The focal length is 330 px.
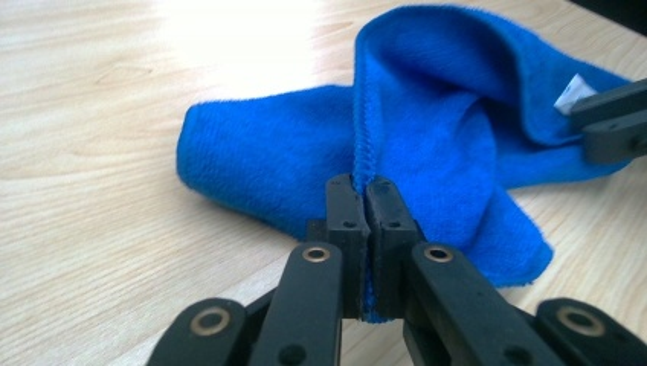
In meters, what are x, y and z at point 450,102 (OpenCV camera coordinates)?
(0.069, -0.044, 0.179)

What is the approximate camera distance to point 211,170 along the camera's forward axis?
13.8 centimetres

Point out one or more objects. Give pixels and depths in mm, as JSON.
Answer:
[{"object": "cloth", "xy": [426, 122], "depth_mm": 173}]

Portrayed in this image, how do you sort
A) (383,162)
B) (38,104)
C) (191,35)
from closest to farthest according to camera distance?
(383,162) < (38,104) < (191,35)

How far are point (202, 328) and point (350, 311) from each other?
35 millimetres

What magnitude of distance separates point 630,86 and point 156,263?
0.25m

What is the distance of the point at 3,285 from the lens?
0.12 meters

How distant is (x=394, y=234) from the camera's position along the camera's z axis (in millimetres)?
77

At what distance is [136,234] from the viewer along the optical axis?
14.1 cm

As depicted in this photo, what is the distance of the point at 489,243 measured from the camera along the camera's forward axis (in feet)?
0.44

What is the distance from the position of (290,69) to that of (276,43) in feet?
0.11

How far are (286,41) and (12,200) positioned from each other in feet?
0.63

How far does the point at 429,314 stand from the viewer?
0.06 meters

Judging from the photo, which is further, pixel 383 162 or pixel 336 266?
pixel 383 162

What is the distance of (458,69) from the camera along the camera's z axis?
0.560ft

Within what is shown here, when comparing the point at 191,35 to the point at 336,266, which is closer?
the point at 336,266

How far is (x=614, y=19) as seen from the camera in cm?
40.2

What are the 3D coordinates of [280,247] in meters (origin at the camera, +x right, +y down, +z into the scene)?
(-0.020, 0.029, 0.147)
